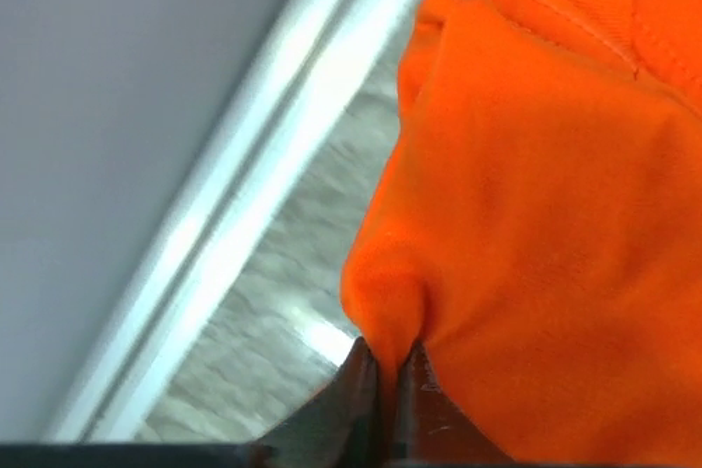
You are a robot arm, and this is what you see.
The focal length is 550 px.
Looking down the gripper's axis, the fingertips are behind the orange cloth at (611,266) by 22 mm.
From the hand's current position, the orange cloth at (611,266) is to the right.
